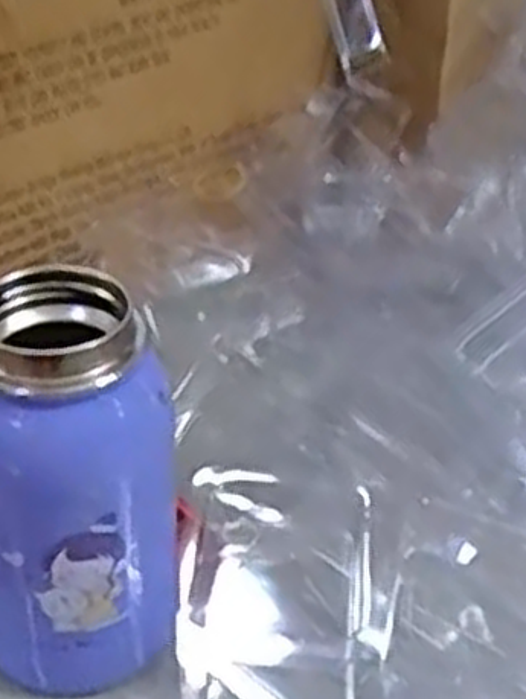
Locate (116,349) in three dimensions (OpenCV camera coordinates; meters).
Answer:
(-0.045, 0.000, 0.351)

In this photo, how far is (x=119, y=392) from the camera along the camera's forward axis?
1.157 feet

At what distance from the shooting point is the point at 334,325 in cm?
56.0

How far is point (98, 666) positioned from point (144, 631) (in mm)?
20

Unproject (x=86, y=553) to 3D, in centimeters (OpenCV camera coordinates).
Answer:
(-5.7, 6.5, 36.7)

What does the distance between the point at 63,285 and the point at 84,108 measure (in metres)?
0.208

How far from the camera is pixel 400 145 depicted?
630 millimetres

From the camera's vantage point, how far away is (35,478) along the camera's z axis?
351 mm

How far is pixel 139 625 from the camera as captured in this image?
398 millimetres

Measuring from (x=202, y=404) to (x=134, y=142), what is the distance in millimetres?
150

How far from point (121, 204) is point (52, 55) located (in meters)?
0.097

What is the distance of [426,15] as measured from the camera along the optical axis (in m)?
0.622

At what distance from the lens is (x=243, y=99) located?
62.8 centimetres

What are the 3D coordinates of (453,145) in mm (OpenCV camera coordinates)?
(105, -113, 631)

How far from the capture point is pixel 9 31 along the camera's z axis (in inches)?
20.00

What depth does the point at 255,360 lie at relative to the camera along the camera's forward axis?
54.4 centimetres
